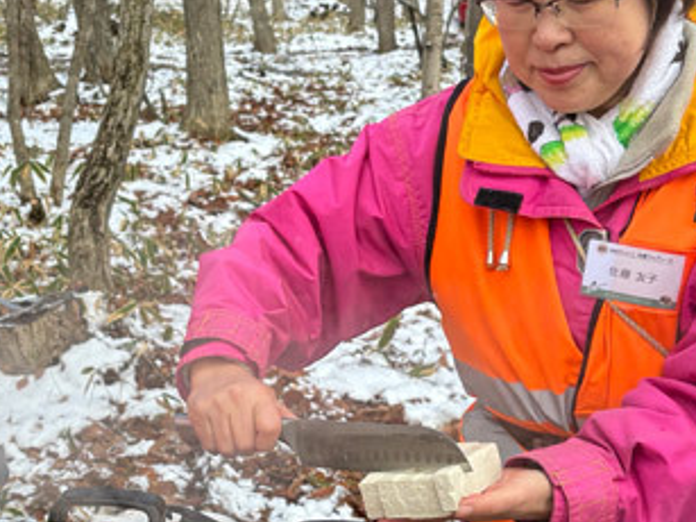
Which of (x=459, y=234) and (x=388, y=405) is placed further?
(x=388, y=405)

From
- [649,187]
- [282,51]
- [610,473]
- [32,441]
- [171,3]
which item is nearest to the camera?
[610,473]

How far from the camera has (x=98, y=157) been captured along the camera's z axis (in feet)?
19.2

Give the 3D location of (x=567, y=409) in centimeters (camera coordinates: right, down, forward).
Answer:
(41, 28, 199)

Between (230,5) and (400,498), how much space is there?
2531 centimetres

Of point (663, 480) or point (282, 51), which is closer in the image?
point (663, 480)

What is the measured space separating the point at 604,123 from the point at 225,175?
734cm

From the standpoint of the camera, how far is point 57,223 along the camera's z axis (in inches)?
283

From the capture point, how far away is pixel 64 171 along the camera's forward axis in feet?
24.9

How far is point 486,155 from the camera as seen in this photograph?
2.02 m

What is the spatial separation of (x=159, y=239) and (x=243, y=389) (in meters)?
5.73

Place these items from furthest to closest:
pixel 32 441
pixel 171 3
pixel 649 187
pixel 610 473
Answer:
pixel 171 3
pixel 32 441
pixel 649 187
pixel 610 473

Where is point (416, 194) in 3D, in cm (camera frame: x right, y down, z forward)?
(14, -13, 218)

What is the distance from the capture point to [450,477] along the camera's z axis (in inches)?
59.7

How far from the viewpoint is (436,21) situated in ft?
19.9

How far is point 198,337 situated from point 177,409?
11.2ft

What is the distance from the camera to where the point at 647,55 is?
2.00 meters

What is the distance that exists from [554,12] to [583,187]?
1.04 feet

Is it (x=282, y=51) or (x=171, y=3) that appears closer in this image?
(x=282, y=51)

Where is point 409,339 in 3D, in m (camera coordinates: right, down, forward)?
(0.37, 0.48, 6.47)

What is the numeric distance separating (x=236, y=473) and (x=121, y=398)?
836 mm

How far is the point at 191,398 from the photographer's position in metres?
1.90

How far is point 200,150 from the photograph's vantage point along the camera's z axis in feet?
33.1
